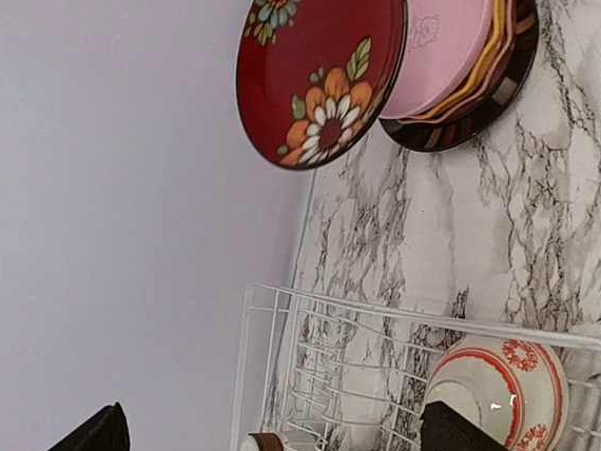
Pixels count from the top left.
Which of the two, the pink plate at (449, 15) or the yellow plate at (491, 47), is closer to the gripper's fingertips right now?
Answer:
yellow plate
Looking at the picture, are the fingertips to the right or to the left of the bowl at (508, 387)?
Answer:
left
If the bowl at (508, 387) were slid to the yellow plate at (491, 47), which way would it move in the image, down or up?
Answer:
up
